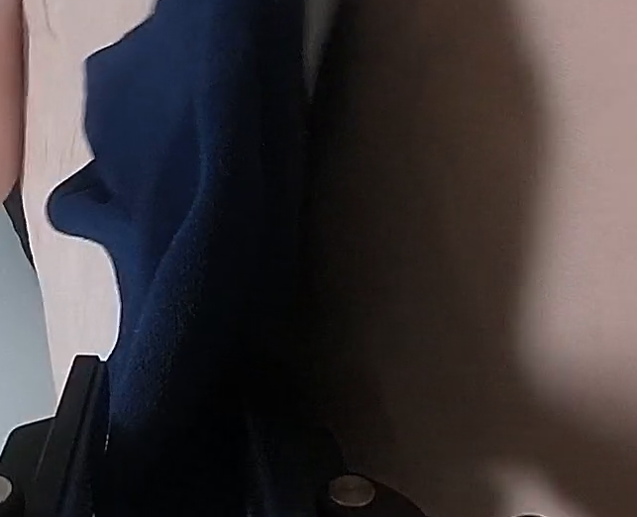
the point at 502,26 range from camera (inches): 4
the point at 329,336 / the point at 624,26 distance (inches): 4
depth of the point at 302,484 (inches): 3
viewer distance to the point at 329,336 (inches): 6
